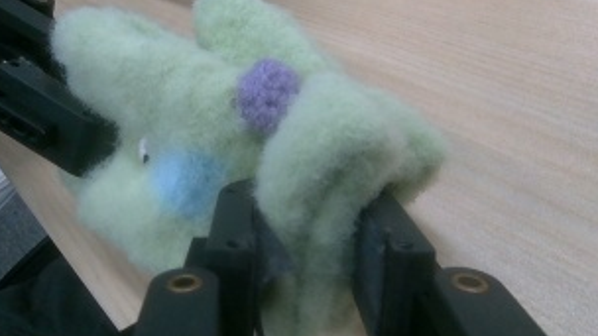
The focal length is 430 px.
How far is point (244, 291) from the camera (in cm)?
7.2
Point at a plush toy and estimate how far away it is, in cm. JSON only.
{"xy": [235, 107], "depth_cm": 8.5}
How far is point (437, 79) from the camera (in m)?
0.15
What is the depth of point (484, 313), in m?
0.06
